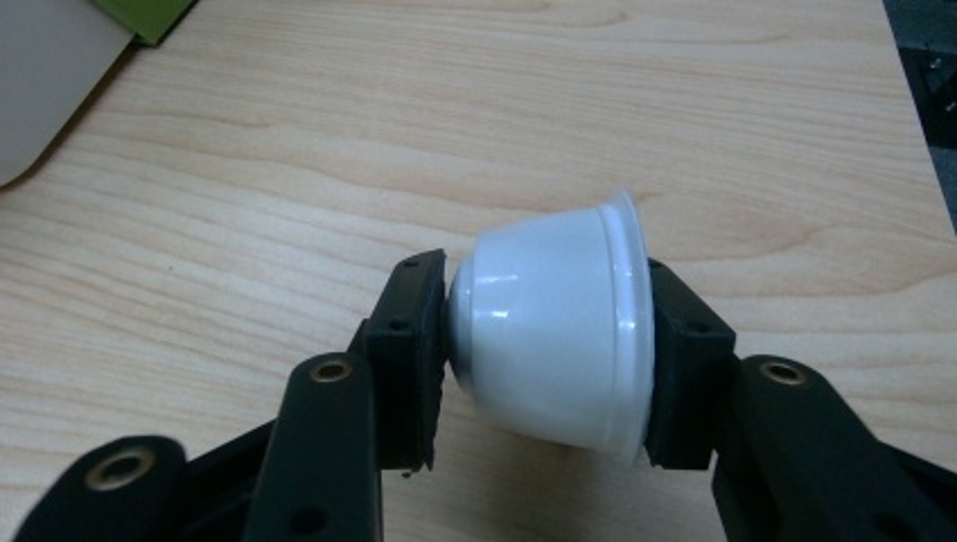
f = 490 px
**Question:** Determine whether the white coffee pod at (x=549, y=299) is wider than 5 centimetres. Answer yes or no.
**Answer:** no

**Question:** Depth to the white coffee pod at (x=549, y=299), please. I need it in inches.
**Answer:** About 3.1 inches.

